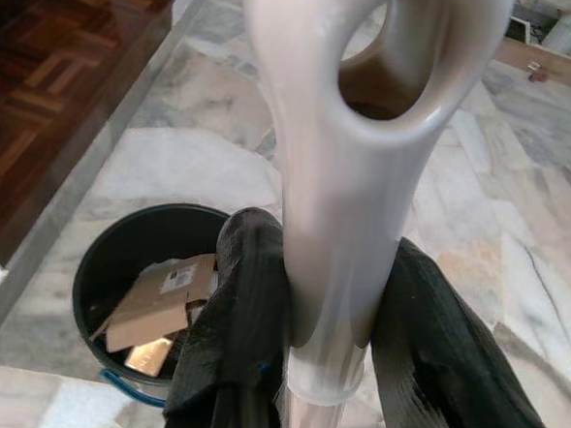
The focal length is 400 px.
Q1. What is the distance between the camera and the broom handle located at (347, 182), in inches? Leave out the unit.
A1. 2.2

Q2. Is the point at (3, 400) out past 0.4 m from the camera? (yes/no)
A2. Yes

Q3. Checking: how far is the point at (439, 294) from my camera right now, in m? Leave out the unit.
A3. 0.068

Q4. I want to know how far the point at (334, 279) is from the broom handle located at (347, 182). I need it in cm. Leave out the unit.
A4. 2.0

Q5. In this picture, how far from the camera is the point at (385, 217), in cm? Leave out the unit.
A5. 6.1

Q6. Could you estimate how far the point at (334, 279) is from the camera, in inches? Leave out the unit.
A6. 2.7

